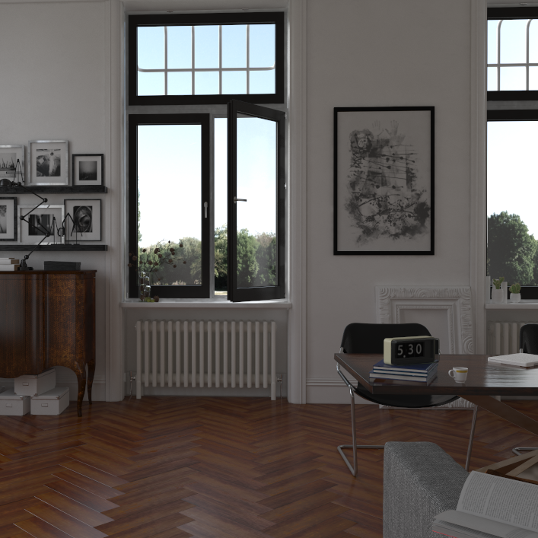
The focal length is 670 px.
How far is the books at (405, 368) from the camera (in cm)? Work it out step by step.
Opposite edges: (373, 365), (435, 368)
True size: about 30.6 cm
Size in pixels = sqrt((435 - 373)^2 + (368 - 365)^2) = 62 px
Distance from the camera = focal length * true size / size in pixels = 670 * 30.6 / 62 = 330.7 cm
